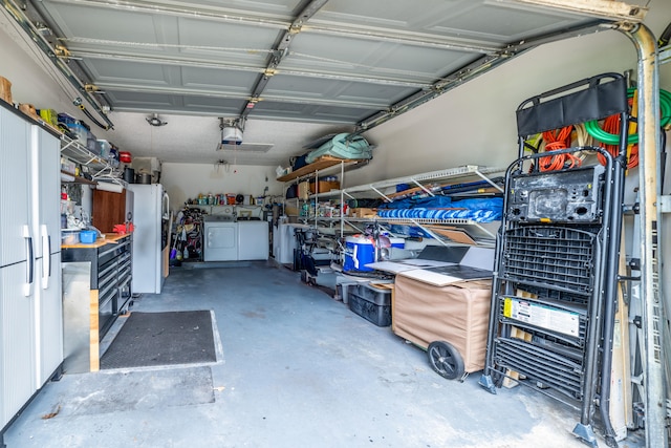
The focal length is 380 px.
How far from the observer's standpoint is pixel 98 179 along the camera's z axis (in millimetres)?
4461

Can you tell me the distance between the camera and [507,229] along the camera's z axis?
251cm

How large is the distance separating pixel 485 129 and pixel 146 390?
3.32 m

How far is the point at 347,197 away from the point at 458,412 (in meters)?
3.85

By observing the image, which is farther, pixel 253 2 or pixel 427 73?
pixel 427 73

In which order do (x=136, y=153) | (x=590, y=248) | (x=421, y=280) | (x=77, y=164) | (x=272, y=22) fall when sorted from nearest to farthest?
(x=590, y=248) < (x=272, y=22) < (x=421, y=280) < (x=77, y=164) < (x=136, y=153)

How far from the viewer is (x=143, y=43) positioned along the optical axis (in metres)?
2.74

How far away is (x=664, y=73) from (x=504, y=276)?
4.71 feet

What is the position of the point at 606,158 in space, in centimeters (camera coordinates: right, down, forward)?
(143, -34, 198)

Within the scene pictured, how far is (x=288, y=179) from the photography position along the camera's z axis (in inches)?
319

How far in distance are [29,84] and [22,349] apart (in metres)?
2.21

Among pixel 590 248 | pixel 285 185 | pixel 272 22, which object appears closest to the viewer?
pixel 590 248

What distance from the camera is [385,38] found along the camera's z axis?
264 cm

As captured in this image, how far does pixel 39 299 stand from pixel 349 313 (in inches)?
117

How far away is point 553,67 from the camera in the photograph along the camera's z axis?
2.74 metres

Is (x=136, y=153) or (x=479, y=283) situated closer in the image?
(x=479, y=283)

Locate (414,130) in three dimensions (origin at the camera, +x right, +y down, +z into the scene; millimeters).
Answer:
(936, -1103, 4441)

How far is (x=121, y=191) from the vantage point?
15.6 ft

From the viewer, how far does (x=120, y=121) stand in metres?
5.21

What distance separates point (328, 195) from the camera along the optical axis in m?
6.03

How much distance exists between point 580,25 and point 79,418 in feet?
12.4

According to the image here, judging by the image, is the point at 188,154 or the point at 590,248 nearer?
the point at 590,248

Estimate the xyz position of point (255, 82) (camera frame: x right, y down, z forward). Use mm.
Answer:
(-770, -1359, 3607)
